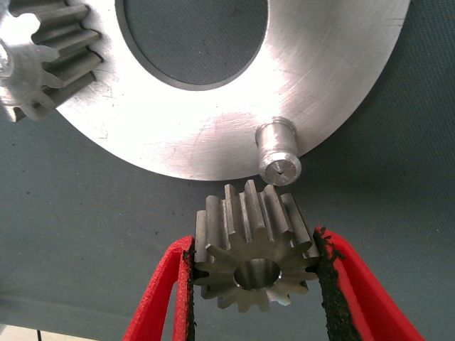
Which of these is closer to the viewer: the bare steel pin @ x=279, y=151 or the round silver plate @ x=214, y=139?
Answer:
Looks like the bare steel pin.
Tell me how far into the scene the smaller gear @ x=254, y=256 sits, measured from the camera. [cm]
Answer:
Estimated at 8.4 centimetres.
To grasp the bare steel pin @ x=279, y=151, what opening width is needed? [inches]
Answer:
Approximately 0.5 inches.
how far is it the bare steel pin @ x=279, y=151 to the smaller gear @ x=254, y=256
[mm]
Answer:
They're about 35 millimetres apart.
